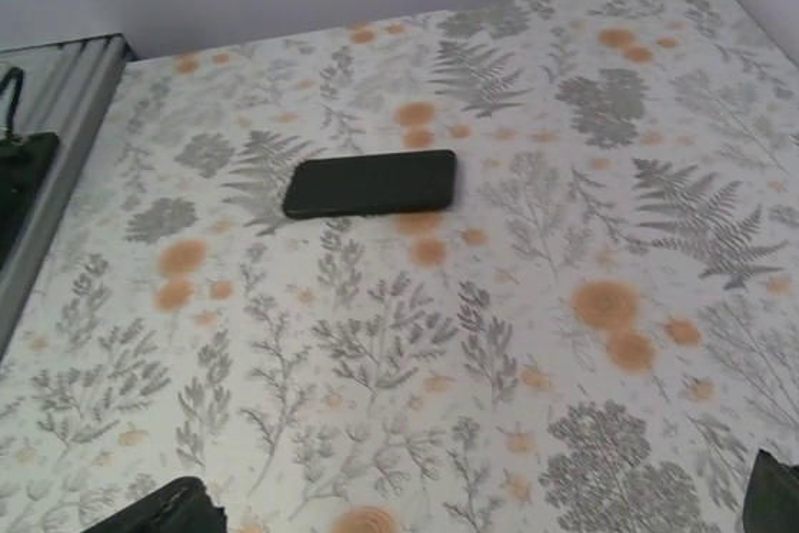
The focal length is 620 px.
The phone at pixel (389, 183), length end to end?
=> 14.5cm
